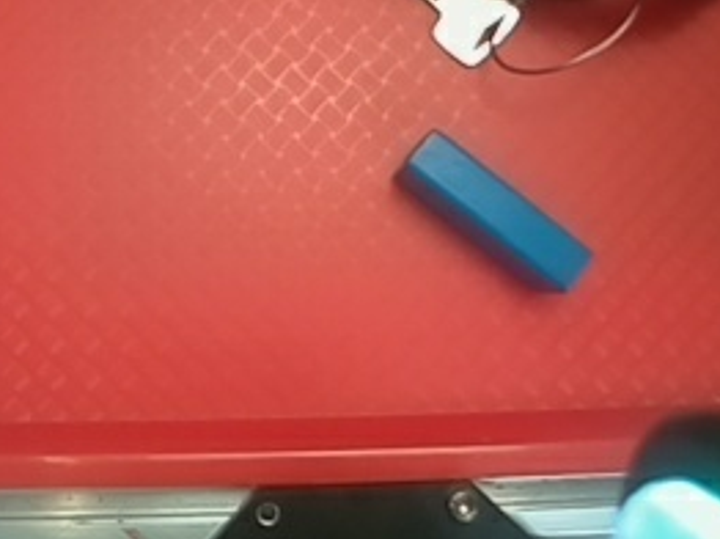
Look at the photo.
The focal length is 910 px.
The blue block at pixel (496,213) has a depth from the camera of two hundred ninety-one millimetres.
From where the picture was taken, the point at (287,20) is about three hundred five millimetres away.
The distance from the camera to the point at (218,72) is three hundred two millimetres.
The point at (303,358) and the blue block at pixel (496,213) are seventy-eight millimetres apart.
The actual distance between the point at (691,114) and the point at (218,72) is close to one hundred sixty-two millimetres.
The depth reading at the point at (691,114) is three hundred fifteen millimetres.
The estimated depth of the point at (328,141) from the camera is three hundred five millimetres.
